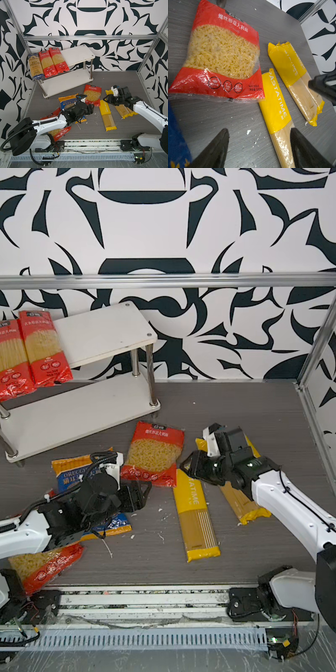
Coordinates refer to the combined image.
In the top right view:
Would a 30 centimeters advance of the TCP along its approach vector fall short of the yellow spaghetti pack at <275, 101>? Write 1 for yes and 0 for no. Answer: 0
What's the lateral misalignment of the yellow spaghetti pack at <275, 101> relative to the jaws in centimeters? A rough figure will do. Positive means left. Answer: -5
